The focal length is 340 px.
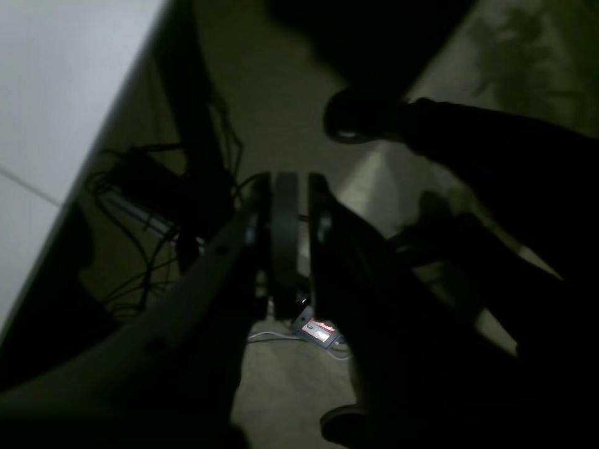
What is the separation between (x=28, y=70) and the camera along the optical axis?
170 millimetres

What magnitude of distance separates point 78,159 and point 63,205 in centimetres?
2.8

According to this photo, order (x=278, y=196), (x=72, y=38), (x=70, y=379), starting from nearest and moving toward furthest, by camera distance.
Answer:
(x=70, y=379) → (x=278, y=196) → (x=72, y=38)

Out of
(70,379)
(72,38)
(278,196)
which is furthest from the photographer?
(72,38)

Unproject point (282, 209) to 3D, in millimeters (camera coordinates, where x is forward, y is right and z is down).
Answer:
(91, -5, -4)

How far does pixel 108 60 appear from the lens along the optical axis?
16.9 centimetres

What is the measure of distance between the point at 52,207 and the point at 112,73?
3.17 inches

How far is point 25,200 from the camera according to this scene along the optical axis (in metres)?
0.19

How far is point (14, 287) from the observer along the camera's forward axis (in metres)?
0.20

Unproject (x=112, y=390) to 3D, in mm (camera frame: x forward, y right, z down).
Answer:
(47, -26, 23)

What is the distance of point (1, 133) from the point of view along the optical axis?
178 mm

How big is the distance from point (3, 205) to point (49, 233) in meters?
0.03

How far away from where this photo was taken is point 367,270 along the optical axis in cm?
7.4

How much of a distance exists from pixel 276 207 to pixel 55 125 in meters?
0.15

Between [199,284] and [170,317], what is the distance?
0.01 metres

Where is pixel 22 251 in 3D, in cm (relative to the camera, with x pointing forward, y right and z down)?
(19.3, -15.7, 1.5)

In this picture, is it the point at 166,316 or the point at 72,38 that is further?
the point at 72,38

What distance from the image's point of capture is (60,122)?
17.6 centimetres

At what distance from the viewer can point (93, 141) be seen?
0.584 ft

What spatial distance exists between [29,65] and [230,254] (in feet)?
0.57

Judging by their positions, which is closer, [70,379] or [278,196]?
[70,379]

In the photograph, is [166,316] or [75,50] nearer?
[166,316]

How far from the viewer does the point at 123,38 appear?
6.56 inches
